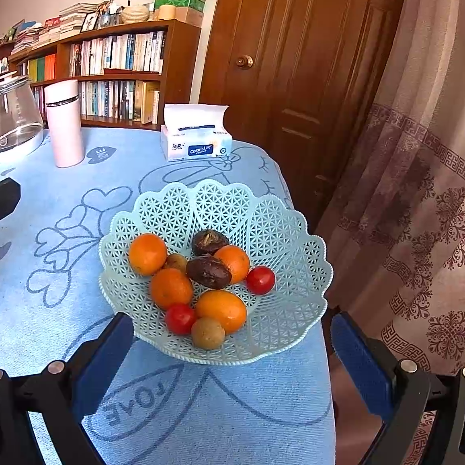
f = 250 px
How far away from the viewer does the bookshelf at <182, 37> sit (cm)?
~76 centimeters
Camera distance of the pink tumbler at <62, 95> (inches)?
~11 inches
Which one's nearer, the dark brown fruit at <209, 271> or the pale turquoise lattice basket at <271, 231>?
the dark brown fruit
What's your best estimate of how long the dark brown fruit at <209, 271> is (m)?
~0.04 meters
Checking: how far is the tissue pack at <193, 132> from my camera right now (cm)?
~42 centimeters
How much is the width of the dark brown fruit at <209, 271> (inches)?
~1 inch
